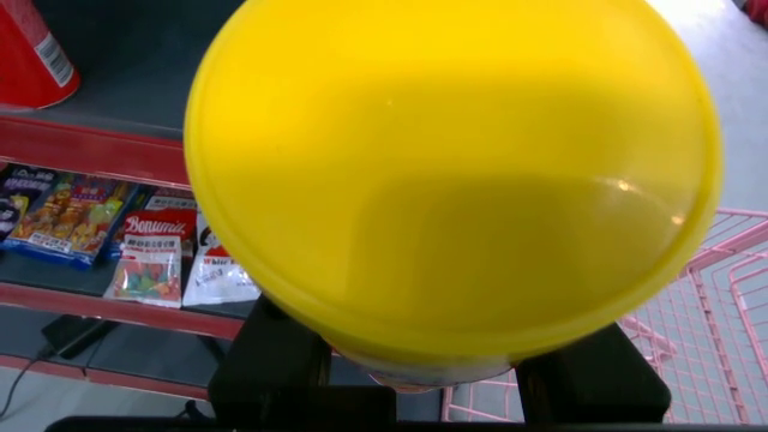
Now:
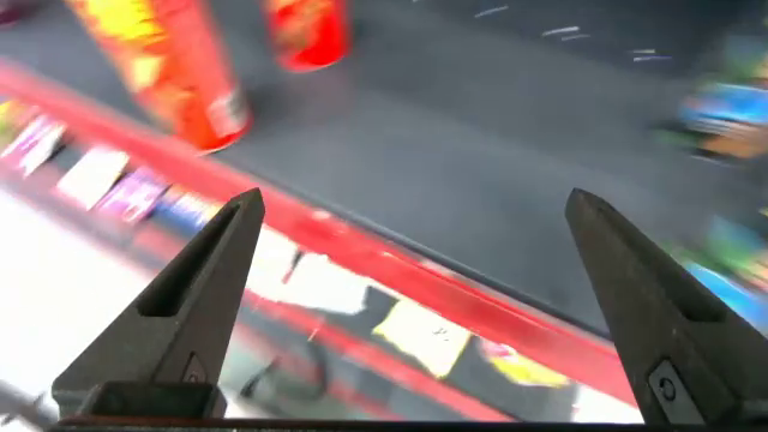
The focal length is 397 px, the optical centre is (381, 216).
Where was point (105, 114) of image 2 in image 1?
out of view
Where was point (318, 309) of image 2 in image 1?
[230, 297]
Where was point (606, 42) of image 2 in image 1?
out of view
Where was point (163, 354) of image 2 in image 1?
on the gripper
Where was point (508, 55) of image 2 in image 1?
out of view
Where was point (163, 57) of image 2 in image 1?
out of view
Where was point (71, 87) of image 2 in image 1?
out of view
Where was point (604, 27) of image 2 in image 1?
out of view
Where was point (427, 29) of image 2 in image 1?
out of view
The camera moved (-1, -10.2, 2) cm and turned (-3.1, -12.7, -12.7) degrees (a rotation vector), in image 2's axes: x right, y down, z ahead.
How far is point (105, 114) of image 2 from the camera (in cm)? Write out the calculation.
In image 1: out of view, so can't triangulate
Depth by eye ~ 37.2 cm
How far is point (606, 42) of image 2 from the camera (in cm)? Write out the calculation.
In image 1: out of view, so can't triangulate
Depth by eye ~ 40.9 cm
